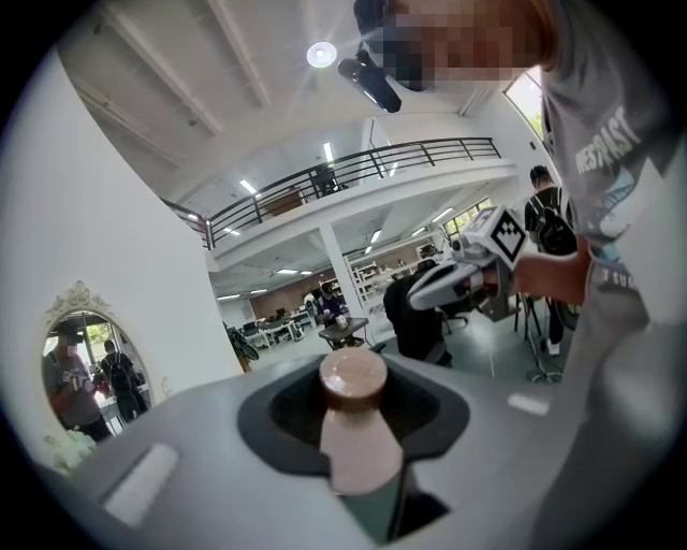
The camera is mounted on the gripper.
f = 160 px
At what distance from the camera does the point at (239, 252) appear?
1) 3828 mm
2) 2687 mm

2) 2687 mm

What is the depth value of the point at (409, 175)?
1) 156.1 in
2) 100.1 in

2) 100.1 in

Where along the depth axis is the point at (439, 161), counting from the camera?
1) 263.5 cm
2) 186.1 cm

1) 263.5 cm

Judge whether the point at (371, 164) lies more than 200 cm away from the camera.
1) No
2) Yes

2) Yes

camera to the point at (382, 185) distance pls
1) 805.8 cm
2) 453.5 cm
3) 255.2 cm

3) 255.2 cm

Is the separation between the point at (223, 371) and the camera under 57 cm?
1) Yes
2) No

2) No

